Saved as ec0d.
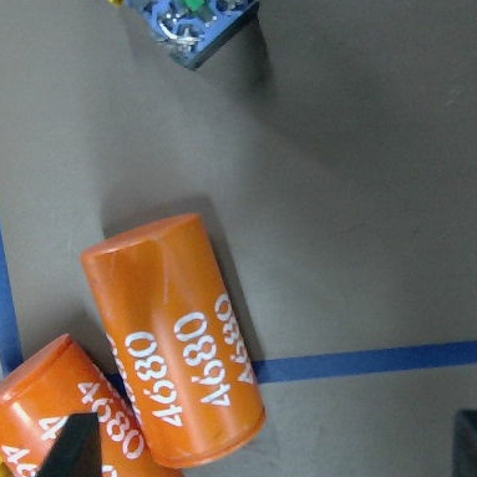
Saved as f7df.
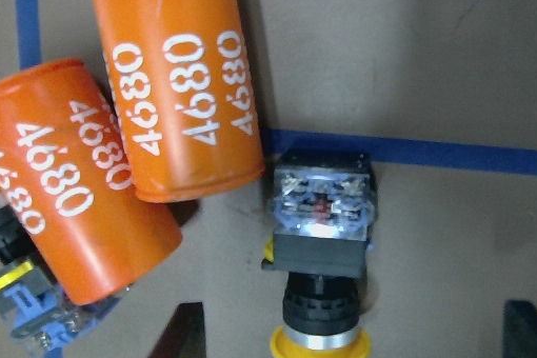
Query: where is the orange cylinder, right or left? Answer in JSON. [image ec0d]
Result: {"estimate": "left"}
